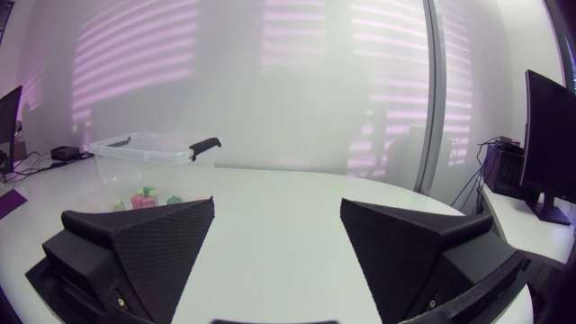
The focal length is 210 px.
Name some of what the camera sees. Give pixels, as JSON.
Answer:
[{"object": "container", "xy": [148, 149]}]

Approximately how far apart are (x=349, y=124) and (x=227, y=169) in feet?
1.704

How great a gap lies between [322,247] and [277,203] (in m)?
0.198

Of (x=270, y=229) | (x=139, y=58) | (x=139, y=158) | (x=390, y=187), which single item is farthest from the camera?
(x=139, y=58)

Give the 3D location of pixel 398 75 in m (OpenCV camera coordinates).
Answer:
(0.520, -0.336, 0.748)

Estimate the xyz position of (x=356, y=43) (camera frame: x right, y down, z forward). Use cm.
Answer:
(31.7, -44.5, 71.9)

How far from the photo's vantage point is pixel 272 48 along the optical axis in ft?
2.366

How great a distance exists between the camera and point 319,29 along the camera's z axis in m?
0.705

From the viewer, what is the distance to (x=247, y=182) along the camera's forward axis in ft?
2.191

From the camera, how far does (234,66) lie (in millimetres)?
734

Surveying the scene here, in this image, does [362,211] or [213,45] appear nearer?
[362,211]

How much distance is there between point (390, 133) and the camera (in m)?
0.806

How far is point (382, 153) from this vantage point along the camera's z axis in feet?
2.706

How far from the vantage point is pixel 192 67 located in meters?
0.728

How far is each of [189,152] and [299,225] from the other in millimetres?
277

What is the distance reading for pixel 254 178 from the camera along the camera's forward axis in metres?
0.701

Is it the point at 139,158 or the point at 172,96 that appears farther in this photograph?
the point at 172,96

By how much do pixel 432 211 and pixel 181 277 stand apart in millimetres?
643
